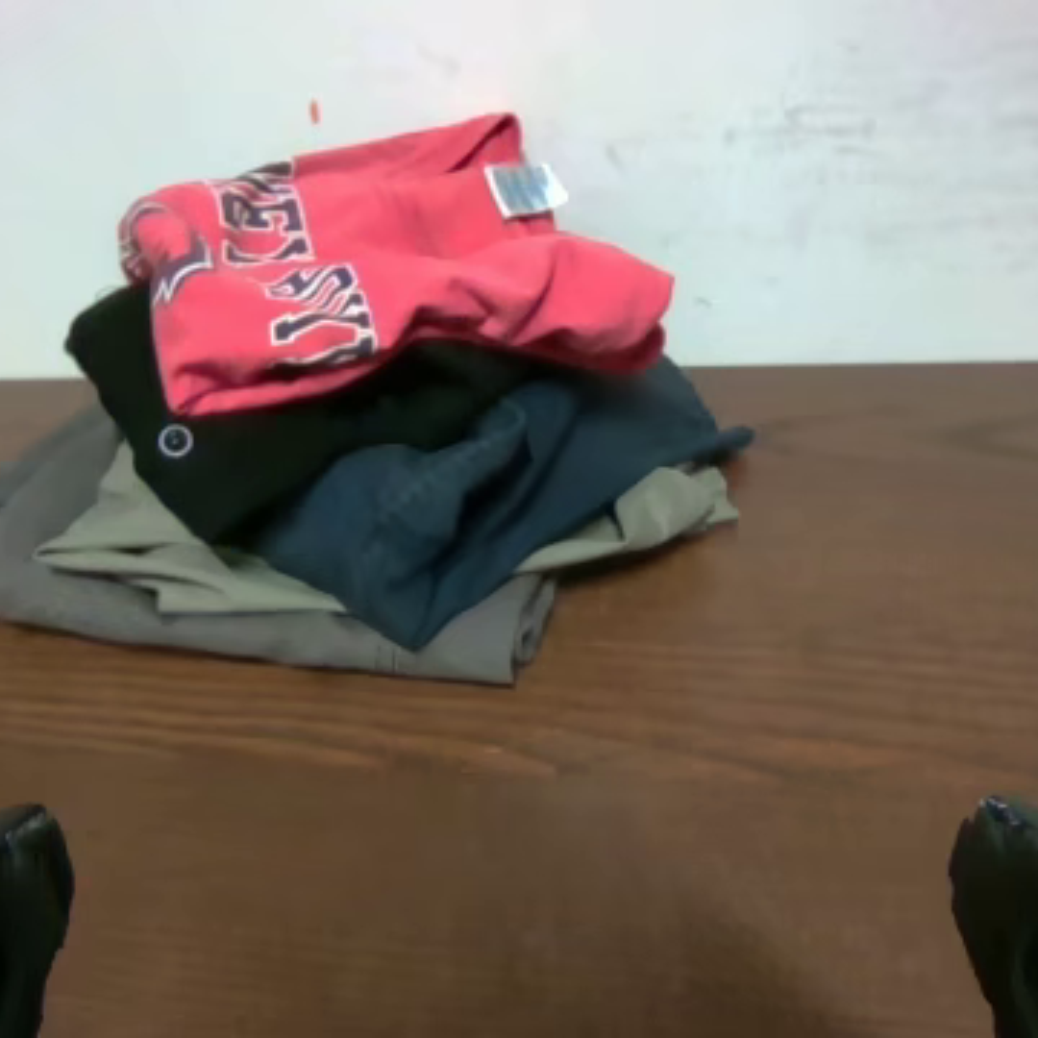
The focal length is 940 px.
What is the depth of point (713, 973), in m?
0.255
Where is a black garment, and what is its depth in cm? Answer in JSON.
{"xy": [229, 465], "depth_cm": 35.5}
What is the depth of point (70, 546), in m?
0.385
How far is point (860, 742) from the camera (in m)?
0.323
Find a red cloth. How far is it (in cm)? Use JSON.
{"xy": [344, 255], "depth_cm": 40.6}
